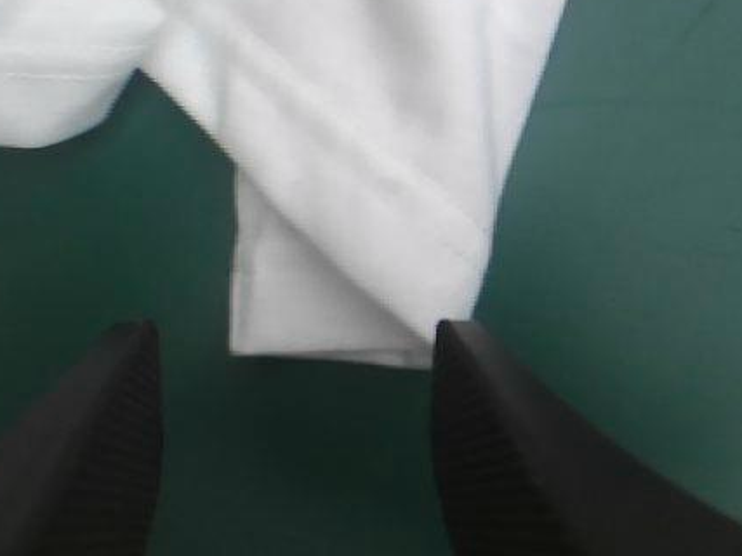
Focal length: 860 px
end effector approach offset of the T-shirt at pixel 318,285: 46 mm
sideways offset of the T-shirt at pixel 318,285 from fingertips: 6 mm to the right
